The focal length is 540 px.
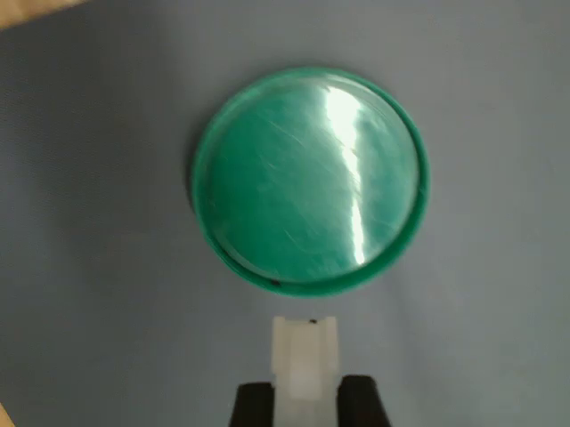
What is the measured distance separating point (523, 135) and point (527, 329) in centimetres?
8.6

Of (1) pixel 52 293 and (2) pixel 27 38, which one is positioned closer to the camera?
(2) pixel 27 38

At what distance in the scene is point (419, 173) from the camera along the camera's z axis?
20.3 centimetres

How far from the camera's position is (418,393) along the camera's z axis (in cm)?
24.3

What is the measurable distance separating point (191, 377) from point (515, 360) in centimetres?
14.2

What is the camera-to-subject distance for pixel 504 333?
23.6 centimetres

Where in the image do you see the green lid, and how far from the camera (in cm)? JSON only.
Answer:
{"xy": [309, 178], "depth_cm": 19.9}

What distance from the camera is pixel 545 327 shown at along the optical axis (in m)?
0.236

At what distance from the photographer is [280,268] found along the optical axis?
21.1 cm

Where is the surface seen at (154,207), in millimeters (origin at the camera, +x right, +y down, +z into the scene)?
(-50, -3, 205)

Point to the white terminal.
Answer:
(304, 358)

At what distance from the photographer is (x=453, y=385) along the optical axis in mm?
243

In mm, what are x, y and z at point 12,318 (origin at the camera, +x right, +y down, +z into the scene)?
(-108, 41, 215)

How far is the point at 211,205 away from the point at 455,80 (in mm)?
100

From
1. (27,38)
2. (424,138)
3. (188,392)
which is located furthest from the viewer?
(188,392)

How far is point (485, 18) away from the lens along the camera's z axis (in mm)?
192

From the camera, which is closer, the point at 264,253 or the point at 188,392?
the point at 264,253

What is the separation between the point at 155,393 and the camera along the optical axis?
0.232 m

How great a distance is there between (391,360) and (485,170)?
3.56 inches
